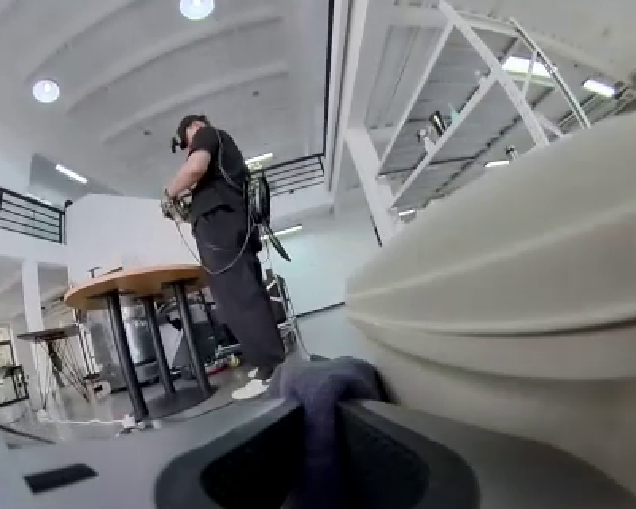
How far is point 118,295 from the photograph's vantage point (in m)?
1.12

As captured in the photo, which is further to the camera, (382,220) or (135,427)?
(382,220)

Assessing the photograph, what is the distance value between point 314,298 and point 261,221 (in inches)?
188.90

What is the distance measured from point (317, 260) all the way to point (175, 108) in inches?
207.61

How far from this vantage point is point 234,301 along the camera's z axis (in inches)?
44.97

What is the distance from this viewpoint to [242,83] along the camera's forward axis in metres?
5.08

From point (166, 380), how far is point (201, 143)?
1.54 meters

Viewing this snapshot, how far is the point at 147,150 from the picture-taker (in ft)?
19.03

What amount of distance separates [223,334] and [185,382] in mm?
577

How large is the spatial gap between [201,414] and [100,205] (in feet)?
16.06

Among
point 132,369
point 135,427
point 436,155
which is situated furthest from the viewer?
point 436,155

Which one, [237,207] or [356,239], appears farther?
[356,239]

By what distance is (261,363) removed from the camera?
1.12 m

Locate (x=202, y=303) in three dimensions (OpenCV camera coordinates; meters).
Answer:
(-0.977, 0.397, 1.875)

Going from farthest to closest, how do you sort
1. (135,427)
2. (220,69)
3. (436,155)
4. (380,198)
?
(220,69) > (380,198) > (436,155) > (135,427)

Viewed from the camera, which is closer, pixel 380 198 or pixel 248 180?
pixel 248 180

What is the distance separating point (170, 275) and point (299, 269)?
4.92 meters

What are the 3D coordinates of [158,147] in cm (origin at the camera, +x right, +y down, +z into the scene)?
(-450.5, -314.4, 586.9)

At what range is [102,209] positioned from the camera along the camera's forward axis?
3.67 m

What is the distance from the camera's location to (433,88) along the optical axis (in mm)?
1462

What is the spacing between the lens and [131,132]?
16.538 ft

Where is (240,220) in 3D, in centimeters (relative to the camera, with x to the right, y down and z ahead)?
(-39.8, -18.1, 120.9)

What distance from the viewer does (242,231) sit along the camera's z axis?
3.924ft
